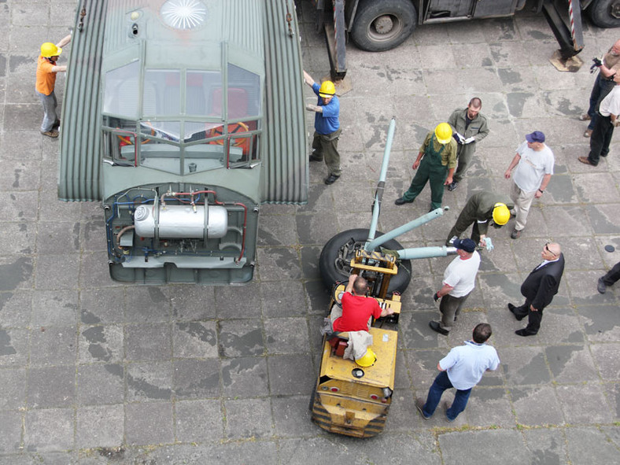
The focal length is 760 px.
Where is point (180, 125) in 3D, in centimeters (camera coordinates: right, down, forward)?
(-149, -124, 880)

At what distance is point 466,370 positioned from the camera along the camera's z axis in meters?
7.98

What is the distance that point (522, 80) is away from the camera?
12.6 metres

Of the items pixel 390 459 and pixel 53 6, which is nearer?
pixel 390 459

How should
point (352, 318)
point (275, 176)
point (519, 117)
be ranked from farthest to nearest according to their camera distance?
point (519, 117), point (275, 176), point (352, 318)

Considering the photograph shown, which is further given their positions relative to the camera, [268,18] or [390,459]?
[268,18]

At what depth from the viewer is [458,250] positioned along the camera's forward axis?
8.59 m

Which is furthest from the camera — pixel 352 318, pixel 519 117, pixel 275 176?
pixel 519 117

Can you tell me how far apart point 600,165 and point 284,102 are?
5029 mm

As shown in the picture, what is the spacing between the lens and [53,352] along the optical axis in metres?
8.99

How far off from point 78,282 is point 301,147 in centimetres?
331

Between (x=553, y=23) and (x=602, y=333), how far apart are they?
5.86 m

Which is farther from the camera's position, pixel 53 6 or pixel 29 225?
pixel 53 6

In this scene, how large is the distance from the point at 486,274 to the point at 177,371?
426cm

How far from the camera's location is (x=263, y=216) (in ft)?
34.6

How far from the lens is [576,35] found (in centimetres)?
1259

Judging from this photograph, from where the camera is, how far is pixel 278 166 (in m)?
9.66

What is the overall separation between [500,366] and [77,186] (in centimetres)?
568

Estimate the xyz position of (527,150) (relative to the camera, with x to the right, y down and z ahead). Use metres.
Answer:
(2.88, -1.08, 10.07)

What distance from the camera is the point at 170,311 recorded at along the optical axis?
9.48 meters

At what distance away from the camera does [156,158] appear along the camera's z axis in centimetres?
890

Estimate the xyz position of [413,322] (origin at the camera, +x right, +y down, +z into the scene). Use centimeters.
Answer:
(131, 114, 967)

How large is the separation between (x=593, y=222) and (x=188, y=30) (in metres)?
6.18
